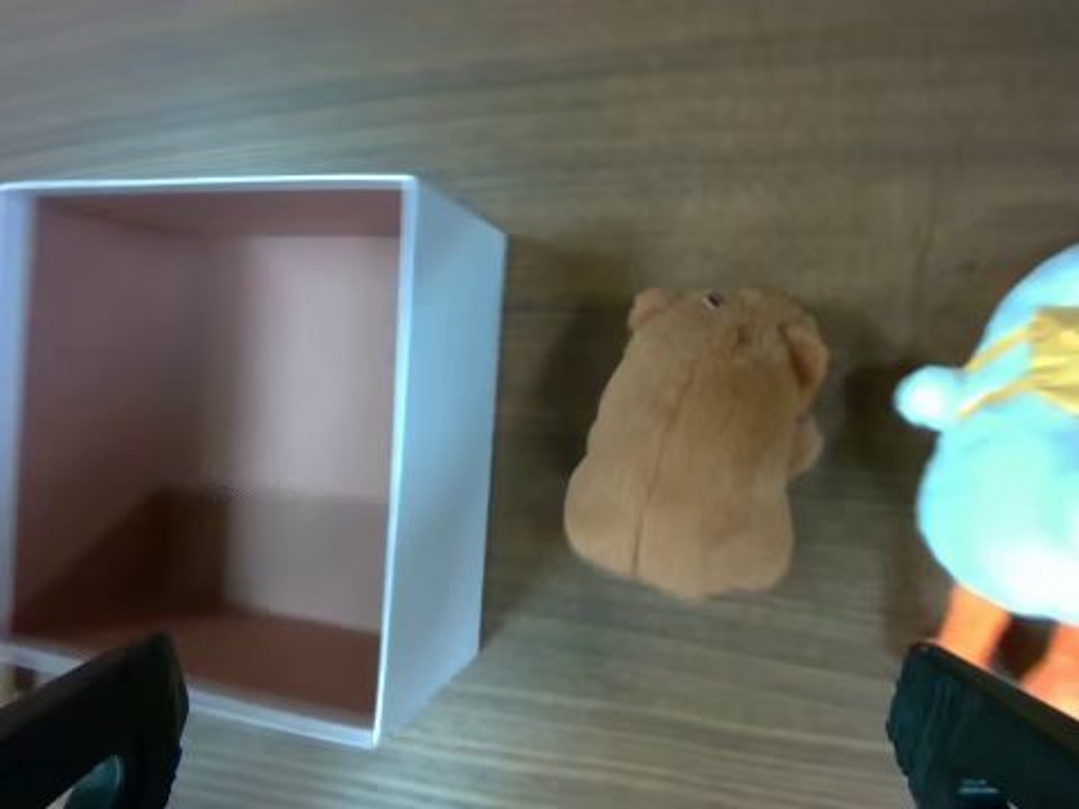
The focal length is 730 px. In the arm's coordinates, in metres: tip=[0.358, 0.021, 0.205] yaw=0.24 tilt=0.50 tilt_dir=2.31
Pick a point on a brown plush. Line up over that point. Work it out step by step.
Brown plush: pixel (704, 437)
Where the gripper would land: (662, 518)
Offset right in the image ≈ 0.013 m
Offset up in the image ≈ 0.026 m
Image right, in the arm's axes = (cos(yaw), sin(yaw)) = (cos(0.24), sin(0.24)) = (0.971, 0.238)
Image up, in the arm's axes = (-sin(yaw), cos(yaw)) = (-0.238, 0.971)
Move = offset right × image right + offset up × image up = 0.013 × (0.971, 0.238) + 0.026 × (-0.238, 0.971) = (0.006, 0.028) m
Target = tip + move = (0.358, 0.021) + (0.006, 0.028) = (0.364, 0.049) m
Length of the move = √(0.006² + 0.028²) = 0.029 m
Lined up before the move (within 0.02 m)? 0.029 ≥ 0.02, so no
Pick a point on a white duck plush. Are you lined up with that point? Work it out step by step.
White duck plush: pixel (1075, 486)
Where the gripper would land: (662, 518)
Offset right in the image ≈ 0.112 m
Offset up in the image ≈ 0.014 m
Image right, in the arm's axes = (cos(yaw), sin(yaw)) = (cos(0.24), sin(0.24)) = (0.971, 0.238)
Image up, in the arm's axes = (-sin(yaw), cos(yaw)) = (-0.238, 0.971)
Move = offset right × image right + offset up × image up = 0.112 × (0.971, 0.238) + 0.014 × (-0.238, 0.971) = (0.105, 0.040) m
Target = tip + move = (0.358, 0.021) + (0.105, 0.040) = (0.463, 0.061) m
Length of the move = √(0.105² + 0.040²) = 0.112 m
Lined up (within 0.02 m)? 0.112 ≥ 0.02, so no
